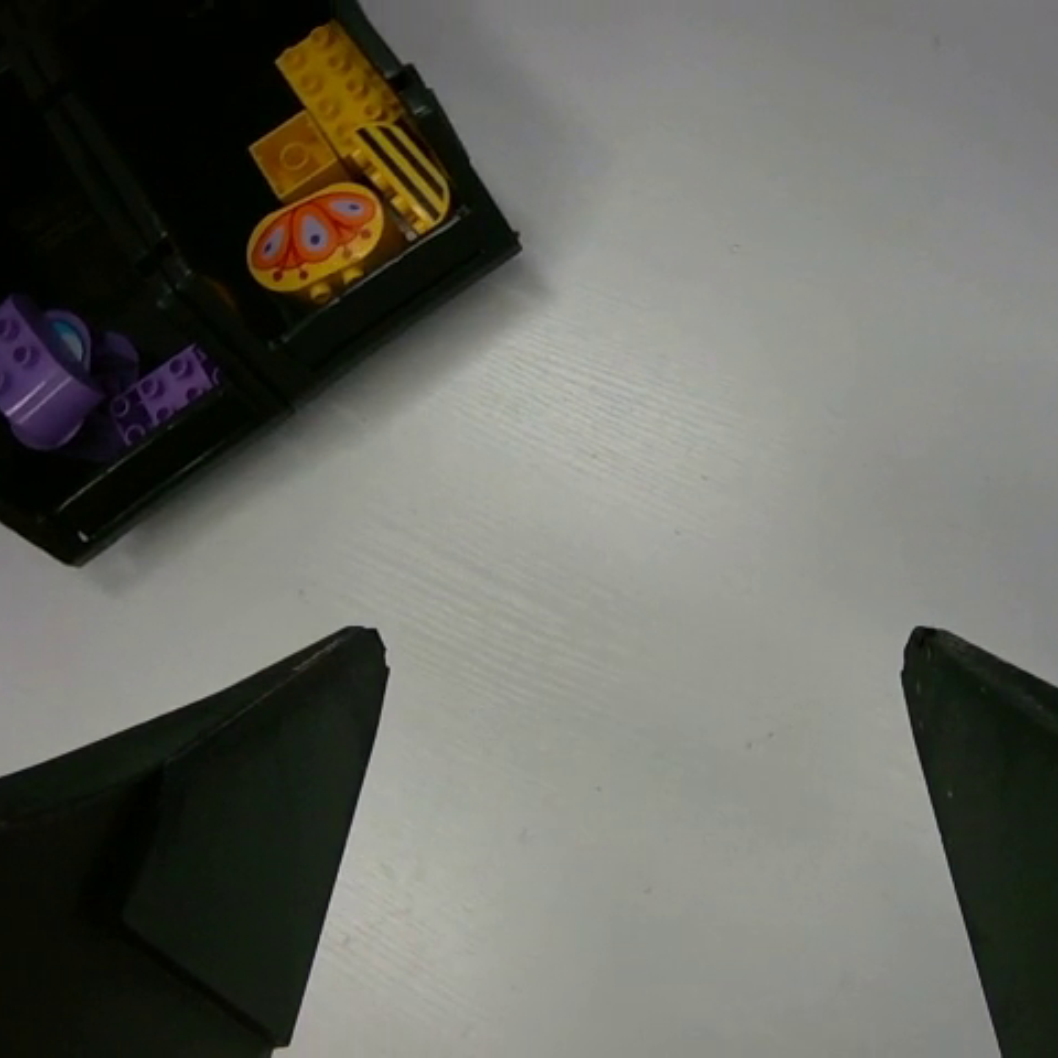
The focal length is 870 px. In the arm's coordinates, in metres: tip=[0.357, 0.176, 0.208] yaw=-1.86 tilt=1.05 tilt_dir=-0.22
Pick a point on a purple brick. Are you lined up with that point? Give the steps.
Purple brick: pixel (16, 358)
Spot straight below the gripper: (711, 676)
Gap right in the image ≈ -0.280 m
Gap up in the image ≈ 0.128 m
Image right, in the arm's axes = (cos(yaw), sin(yaw)) = (cos(-1.86), sin(-1.86)) = (-0.285, -0.958)
Image up, in the arm's axes = (-sin(yaw), cos(yaw)) = (0.958, -0.285)
Move = gap right × image right + gap up × image up = -0.280 × (-0.285, -0.958) + 0.128 × (0.958, -0.285) = (0.202, 0.232) m
Target = tip + move = (0.357, 0.176) + (0.202, 0.232) = (0.559, 0.408) m
Distance to move = √(0.202² + 0.232²) = 0.308 m
Lined up (within 0.02 m)? 0.308 ≥ 0.02, so no
